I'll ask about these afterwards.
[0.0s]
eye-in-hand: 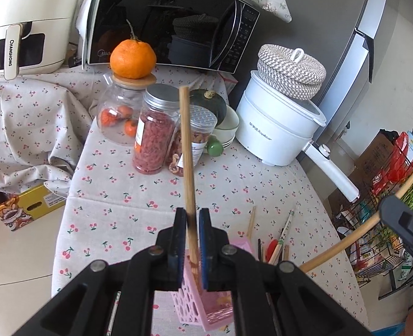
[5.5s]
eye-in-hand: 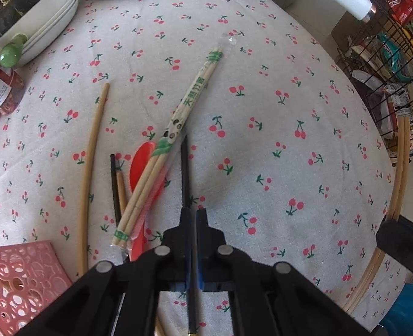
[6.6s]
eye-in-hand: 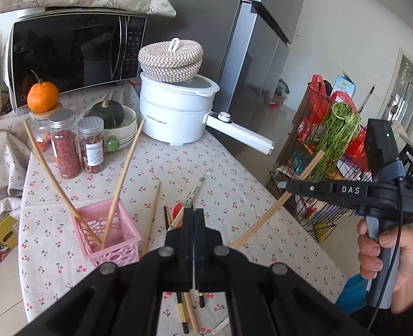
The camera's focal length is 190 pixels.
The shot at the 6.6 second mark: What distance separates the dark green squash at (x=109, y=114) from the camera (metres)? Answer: 0.40 m
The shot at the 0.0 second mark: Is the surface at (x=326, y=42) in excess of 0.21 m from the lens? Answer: yes
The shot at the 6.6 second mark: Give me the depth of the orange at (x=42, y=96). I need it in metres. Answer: 0.26 m
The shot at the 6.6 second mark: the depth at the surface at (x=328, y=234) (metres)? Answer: 0.66 m
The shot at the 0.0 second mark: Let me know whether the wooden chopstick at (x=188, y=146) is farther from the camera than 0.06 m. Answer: yes
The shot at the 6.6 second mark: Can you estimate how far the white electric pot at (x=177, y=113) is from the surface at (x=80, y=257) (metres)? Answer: 0.40 m
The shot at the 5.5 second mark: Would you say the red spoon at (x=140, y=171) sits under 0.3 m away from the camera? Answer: yes
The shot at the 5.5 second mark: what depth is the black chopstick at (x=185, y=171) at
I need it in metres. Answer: 0.14 m
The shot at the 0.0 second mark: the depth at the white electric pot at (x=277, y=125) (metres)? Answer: 0.39 m
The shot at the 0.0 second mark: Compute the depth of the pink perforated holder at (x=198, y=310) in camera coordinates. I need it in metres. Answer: 0.12 m
